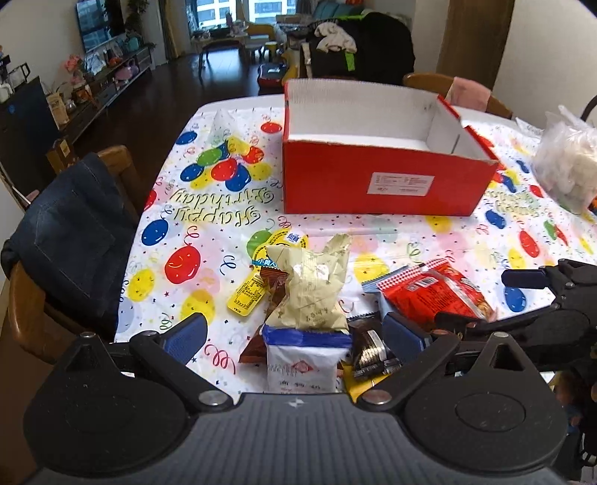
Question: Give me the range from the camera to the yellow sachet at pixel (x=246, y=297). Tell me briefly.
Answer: 274 mm.

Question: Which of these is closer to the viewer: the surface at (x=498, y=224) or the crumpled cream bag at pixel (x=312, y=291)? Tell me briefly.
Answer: It's the crumpled cream bag at pixel (x=312, y=291).

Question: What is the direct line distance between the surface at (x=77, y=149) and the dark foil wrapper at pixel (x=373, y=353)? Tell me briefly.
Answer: Around 2817 mm, point to point.

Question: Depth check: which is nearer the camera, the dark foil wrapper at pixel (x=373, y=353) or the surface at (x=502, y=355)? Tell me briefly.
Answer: Closer: the surface at (x=502, y=355)

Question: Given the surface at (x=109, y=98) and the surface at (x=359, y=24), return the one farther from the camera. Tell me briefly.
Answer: The surface at (x=109, y=98) sits farther back.

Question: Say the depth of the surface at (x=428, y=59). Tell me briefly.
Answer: Approximately 1708 mm.

